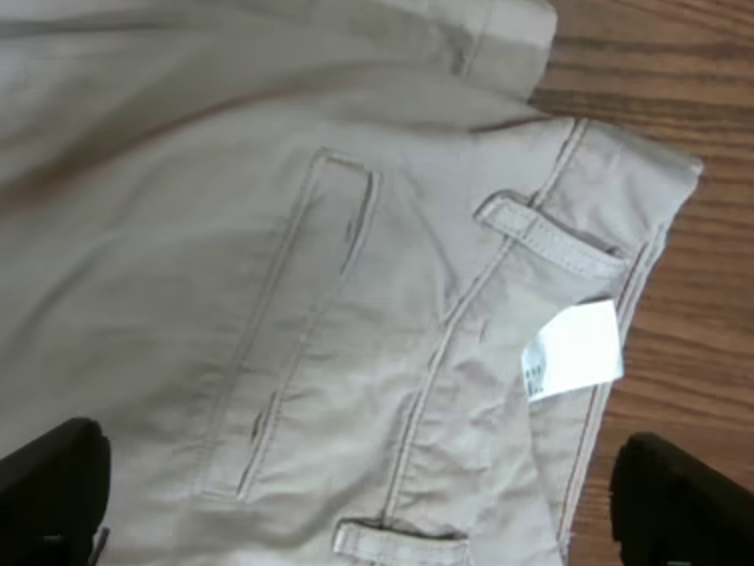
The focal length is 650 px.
Determine whether the small white tag is wider than 91 millimeters.
Answer:
no
How far is the small white tag from me, looking through this camera? Roughly is fine.
Answer:
~267 millimeters
